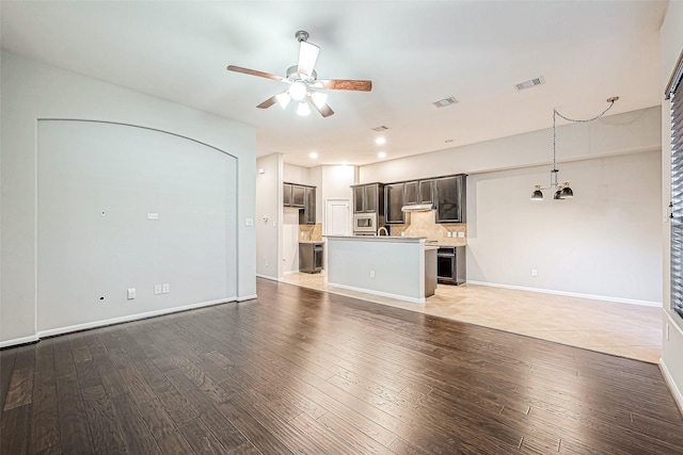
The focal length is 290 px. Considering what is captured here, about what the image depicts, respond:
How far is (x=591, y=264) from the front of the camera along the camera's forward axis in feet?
17.1

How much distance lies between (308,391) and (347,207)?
21.2ft

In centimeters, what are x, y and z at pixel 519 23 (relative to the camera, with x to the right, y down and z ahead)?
(159, -183, 260)

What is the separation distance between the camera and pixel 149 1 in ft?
7.71

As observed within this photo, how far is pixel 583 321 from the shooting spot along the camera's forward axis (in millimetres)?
3875

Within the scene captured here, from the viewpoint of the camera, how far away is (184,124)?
4336 mm

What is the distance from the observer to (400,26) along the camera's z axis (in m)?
2.62

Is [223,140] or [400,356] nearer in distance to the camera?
[400,356]

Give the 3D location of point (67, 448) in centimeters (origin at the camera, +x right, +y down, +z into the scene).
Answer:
(-153, 124, 162)

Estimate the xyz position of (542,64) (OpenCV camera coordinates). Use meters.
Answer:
(2.25, -1.82, 3.23)

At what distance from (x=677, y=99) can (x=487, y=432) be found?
278cm

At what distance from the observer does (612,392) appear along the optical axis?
2.17m

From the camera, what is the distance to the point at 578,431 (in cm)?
175

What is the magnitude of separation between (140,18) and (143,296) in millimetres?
3287

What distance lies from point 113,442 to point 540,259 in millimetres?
6664

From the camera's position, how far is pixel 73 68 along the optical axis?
332cm

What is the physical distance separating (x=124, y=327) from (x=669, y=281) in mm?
5598

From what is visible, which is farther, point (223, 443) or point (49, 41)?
point (49, 41)

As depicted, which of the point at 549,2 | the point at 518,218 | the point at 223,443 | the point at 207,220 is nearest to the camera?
the point at 223,443

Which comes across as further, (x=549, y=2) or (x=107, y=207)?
(x=107, y=207)

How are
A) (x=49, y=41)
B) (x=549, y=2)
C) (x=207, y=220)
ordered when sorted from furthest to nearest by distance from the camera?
(x=207, y=220) > (x=49, y=41) > (x=549, y=2)

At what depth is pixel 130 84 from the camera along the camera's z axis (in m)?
3.69

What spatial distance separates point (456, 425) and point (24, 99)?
5050mm
